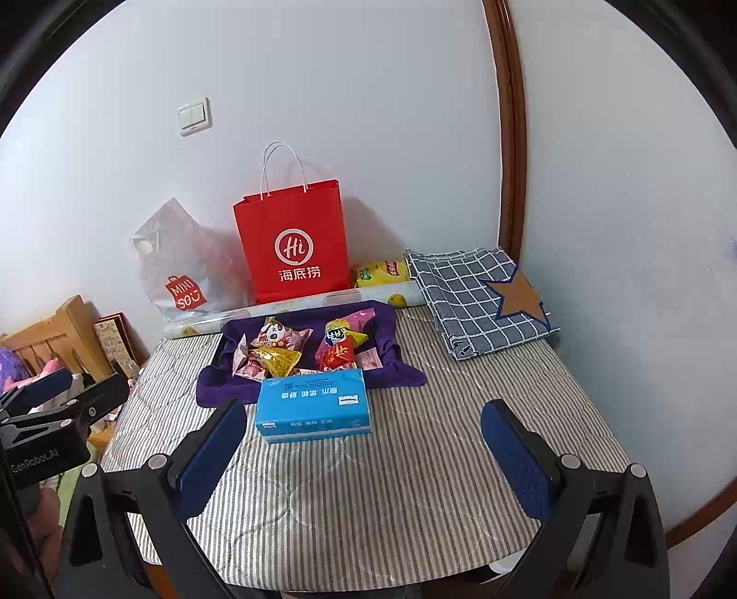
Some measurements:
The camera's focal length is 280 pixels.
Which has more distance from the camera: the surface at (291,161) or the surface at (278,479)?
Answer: The surface at (291,161), I'd say.
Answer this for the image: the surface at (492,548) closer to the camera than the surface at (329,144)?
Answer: Yes
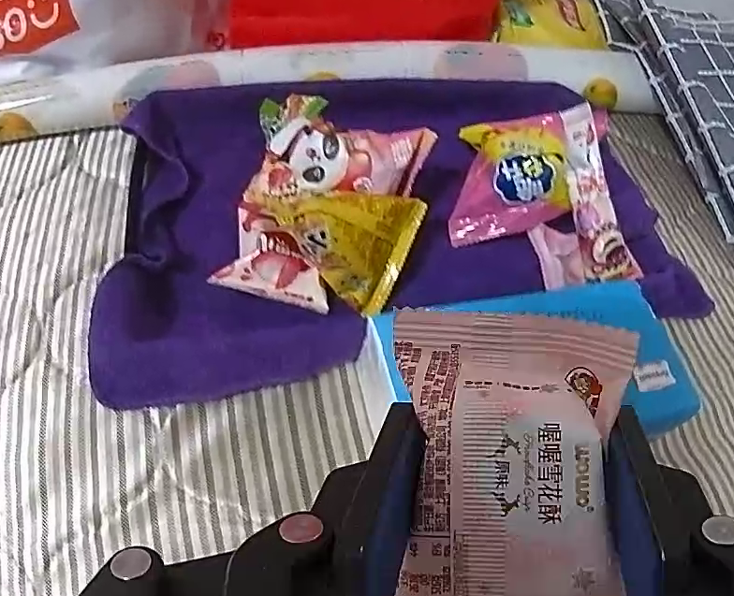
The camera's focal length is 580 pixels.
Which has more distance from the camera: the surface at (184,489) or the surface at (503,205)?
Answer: The surface at (503,205), I'd say.
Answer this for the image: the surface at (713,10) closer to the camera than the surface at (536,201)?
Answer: No
